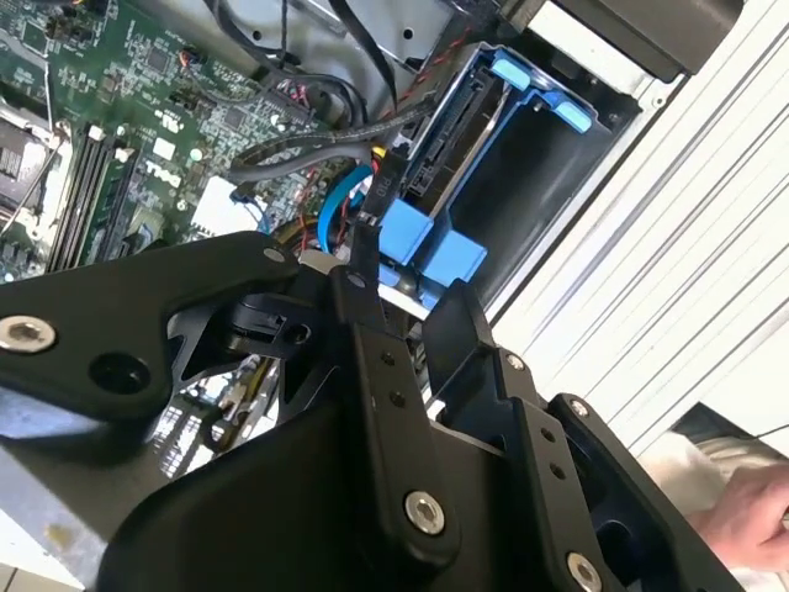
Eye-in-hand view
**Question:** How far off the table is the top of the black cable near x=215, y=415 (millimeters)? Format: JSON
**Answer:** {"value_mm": 75}

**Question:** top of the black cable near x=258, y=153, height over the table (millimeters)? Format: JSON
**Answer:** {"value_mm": 176}

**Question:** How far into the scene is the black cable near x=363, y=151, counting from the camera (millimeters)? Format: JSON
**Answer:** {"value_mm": 226}

